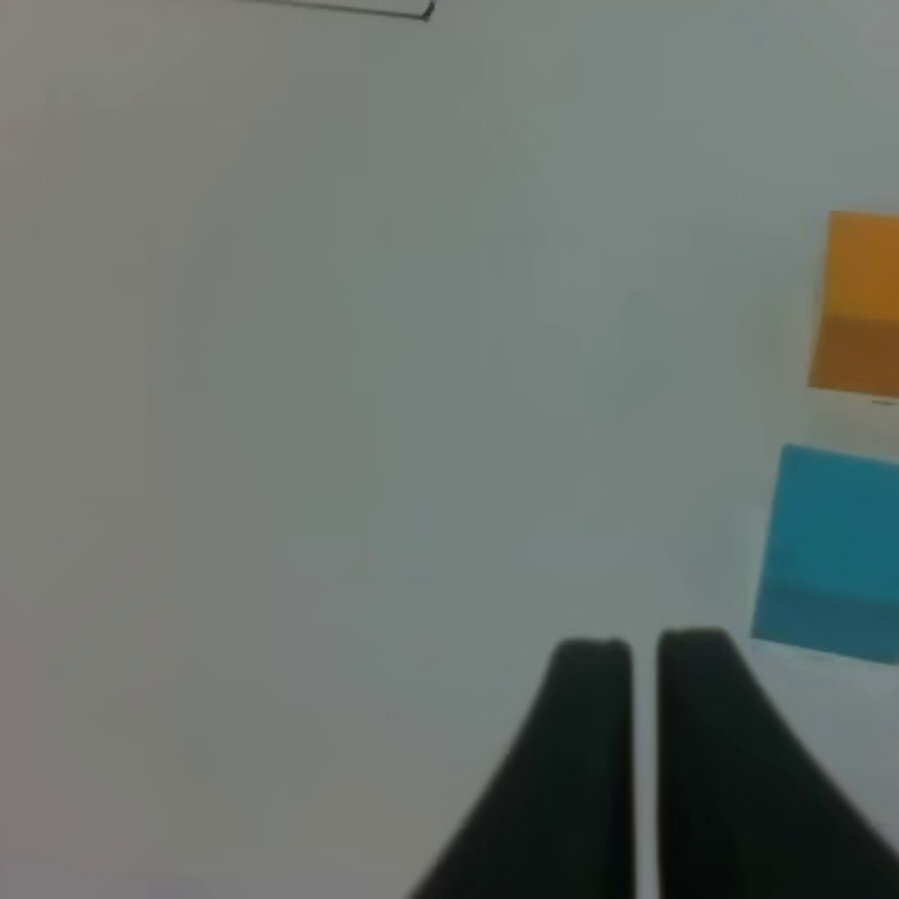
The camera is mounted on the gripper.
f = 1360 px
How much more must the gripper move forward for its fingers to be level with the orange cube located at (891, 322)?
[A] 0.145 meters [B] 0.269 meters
[B] 0.269 meters
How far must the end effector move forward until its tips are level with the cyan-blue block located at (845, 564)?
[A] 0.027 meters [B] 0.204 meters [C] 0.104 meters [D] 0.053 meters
[B] 0.204 meters
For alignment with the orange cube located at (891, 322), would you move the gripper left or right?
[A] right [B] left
[A] right
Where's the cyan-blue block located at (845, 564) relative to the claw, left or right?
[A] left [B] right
[B] right
